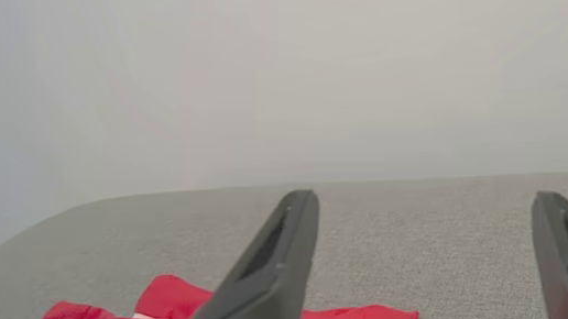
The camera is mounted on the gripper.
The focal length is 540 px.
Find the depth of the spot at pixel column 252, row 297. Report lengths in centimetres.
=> 8.5cm
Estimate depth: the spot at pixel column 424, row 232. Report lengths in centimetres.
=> 40.8cm
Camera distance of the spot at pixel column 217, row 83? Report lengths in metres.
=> 0.776m
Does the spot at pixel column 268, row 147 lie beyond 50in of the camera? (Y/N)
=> N
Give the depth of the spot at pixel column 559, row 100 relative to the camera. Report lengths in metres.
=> 0.609m
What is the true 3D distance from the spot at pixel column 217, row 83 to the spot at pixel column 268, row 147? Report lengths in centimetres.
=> 11.3cm
